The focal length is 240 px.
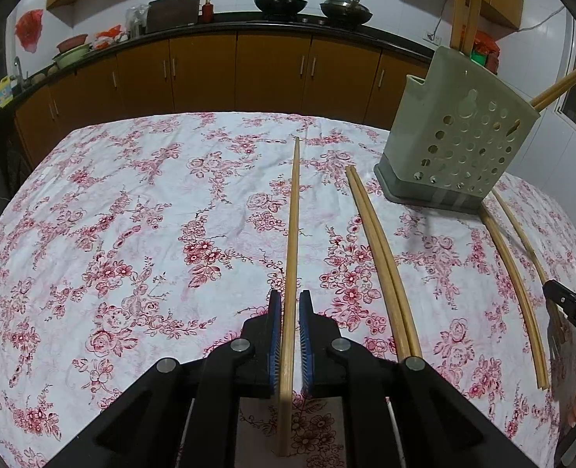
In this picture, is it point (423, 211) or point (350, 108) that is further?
point (350, 108)

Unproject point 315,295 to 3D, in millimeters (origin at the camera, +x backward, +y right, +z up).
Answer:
(-136, 16, -35)

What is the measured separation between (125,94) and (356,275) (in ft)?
5.378

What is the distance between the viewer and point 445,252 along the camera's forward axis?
0.168 meters

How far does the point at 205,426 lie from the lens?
4.1cm

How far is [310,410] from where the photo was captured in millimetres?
93

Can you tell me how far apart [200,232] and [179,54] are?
1342 mm

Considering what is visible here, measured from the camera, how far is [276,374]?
0.069 metres

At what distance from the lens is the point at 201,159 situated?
212mm

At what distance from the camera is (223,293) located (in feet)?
0.426

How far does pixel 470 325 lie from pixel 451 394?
0.389 ft

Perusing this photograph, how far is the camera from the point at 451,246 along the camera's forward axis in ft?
0.567

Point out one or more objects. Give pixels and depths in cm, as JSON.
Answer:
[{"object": "grey-green perforated utensil holder", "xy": [458, 140], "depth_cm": 14.8}, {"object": "long bamboo chopstick", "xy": [292, 234], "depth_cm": 16.3}]

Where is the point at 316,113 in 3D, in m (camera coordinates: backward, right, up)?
(-1.258, 0.163, 0.694)

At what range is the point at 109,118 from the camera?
3.754ft

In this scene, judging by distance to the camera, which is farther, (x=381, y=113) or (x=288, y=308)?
(x=381, y=113)

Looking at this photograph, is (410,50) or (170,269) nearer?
(170,269)

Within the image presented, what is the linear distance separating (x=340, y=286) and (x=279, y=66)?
127.7 cm
